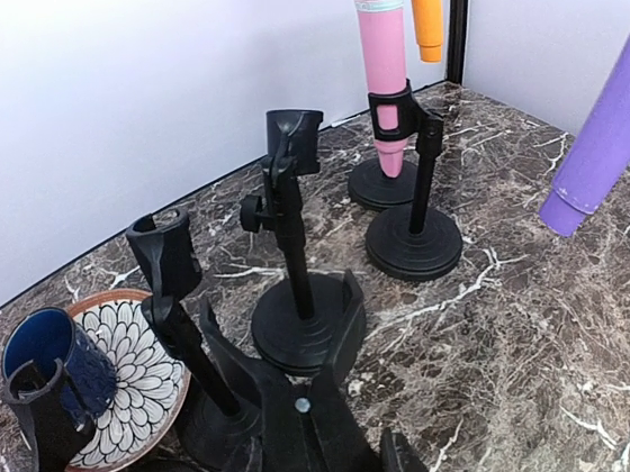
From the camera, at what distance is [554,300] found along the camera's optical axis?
355 mm

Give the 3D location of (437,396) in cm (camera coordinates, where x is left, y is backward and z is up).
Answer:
(-10.6, -30.4, -13.8)

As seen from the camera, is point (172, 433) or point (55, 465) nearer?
point (55, 465)

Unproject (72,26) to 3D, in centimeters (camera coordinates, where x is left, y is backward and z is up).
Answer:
(28.6, -34.9, 25.1)

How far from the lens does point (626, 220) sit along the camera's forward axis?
1.395 feet

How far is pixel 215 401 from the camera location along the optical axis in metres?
0.272

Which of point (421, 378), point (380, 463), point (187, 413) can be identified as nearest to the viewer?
point (380, 463)

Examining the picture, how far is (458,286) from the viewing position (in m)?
0.386

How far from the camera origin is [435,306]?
0.372m

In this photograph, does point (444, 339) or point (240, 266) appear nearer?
point (444, 339)

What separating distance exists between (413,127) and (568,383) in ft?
0.908

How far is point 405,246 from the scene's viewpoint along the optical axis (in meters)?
0.408

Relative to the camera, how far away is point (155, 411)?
30.3 cm

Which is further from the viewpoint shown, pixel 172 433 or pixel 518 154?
pixel 518 154

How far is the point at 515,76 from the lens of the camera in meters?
0.710

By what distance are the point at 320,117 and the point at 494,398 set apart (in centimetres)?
27.4

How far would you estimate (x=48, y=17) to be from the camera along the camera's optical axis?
32.4cm

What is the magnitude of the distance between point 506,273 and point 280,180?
28.8cm

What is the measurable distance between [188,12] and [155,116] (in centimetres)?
14.8

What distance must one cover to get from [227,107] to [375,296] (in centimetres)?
35.3

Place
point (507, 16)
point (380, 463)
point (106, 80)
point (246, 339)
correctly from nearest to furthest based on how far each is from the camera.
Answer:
point (380, 463)
point (246, 339)
point (106, 80)
point (507, 16)

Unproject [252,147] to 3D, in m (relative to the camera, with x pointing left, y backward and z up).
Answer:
(0.101, -0.611, 0.143)

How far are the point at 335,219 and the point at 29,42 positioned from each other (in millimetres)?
441
